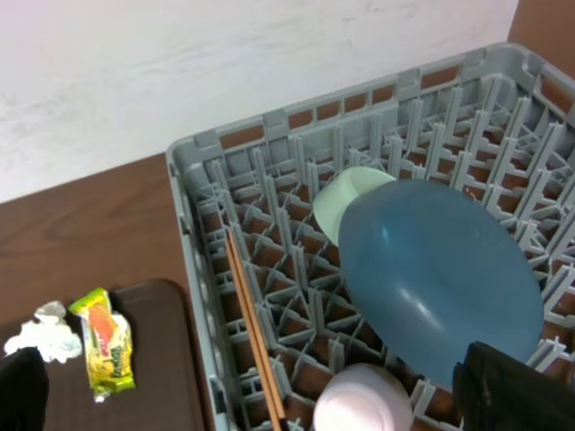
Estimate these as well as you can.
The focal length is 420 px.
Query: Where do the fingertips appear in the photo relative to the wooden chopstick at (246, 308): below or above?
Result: Below
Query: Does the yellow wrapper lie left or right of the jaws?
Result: Left
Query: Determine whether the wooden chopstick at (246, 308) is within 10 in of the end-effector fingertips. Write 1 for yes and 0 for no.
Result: 0
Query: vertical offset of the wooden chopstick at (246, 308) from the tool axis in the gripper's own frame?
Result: 7.9 in down
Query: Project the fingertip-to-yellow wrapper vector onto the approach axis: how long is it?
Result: 12.7 in
